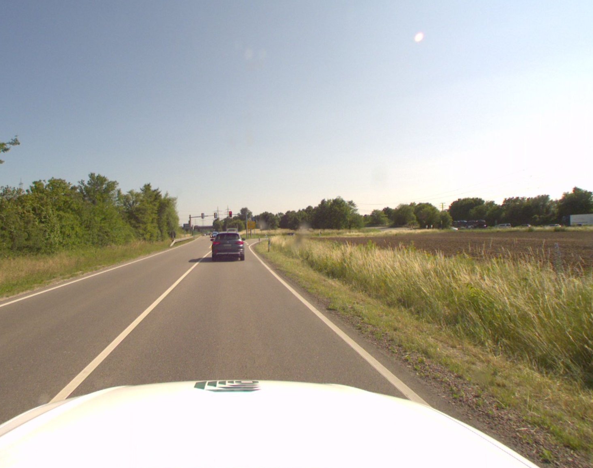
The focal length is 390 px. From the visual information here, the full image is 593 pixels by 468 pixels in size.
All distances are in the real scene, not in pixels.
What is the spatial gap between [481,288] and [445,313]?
756 millimetres

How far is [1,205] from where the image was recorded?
49.0 ft

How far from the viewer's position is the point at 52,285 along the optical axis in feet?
36.3

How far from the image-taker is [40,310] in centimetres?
709

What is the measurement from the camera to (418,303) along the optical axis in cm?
906

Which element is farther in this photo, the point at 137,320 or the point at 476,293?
the point at 476,293

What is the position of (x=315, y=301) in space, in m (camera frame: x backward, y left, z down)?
(-8.95, -0.32, 1.47)

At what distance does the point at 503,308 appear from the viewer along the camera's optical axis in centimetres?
660

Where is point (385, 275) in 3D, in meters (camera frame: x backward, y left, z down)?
(-11.06, -2.17, 1.08)

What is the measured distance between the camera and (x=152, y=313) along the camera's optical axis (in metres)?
7.19

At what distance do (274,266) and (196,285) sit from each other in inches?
284

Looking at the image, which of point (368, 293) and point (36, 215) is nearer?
point (368, 293)

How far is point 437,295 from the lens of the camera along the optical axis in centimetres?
850

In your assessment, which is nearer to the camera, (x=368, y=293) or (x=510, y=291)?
(x=510, y=291)

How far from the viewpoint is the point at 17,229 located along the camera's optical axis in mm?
15213

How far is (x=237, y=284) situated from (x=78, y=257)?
1337cm

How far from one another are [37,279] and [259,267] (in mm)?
8737

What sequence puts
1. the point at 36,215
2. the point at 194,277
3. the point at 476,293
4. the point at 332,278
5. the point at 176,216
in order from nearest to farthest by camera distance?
the point at 476,293, the point at 194,277, the point at 332,278, the point at 36,215, the point at 176,216

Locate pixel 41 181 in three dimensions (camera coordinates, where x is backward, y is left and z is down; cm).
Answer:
(-2071, 1503, -307)

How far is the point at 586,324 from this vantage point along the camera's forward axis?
578 cm

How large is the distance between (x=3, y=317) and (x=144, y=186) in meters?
42.5

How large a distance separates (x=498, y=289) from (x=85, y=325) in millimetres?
6967

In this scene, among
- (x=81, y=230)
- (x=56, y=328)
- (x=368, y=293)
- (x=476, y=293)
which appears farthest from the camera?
(x=81, y=230)
